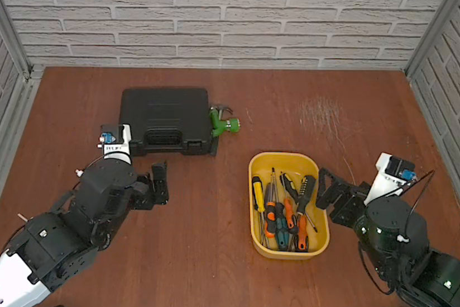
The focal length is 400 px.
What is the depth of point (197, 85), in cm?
120.6
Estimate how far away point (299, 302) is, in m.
0.826
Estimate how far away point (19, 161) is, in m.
1.033
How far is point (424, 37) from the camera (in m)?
1.157
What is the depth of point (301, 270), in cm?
86.2
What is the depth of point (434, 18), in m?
1.110
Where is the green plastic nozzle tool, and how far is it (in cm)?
(219, 126), 106.6 cm
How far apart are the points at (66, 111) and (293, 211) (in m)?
0.668
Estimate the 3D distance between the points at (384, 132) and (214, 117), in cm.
46.4
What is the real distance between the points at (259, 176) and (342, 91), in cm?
41.1
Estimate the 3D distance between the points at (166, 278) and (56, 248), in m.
0.419
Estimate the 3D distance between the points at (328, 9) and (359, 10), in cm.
8.7
